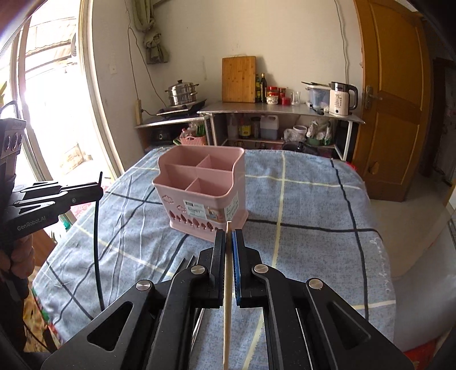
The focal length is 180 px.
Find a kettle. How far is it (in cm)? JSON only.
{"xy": [339, 95], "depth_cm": 82.2}
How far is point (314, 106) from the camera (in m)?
1.117
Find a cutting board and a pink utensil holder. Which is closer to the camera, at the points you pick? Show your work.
Cutting board: pixel (238, 70), depth ≈ 125.2 cm
Pink utensil holder: pixel (200, 183), depth ≈ 29.6 cm
Compare the depths: 29.6 < 125.2
Closer to the camera: pink utensil holder
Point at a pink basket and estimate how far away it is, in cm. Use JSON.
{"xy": [192, 139], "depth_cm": 132.1}
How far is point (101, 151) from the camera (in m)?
1.227
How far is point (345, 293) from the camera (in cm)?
18.3
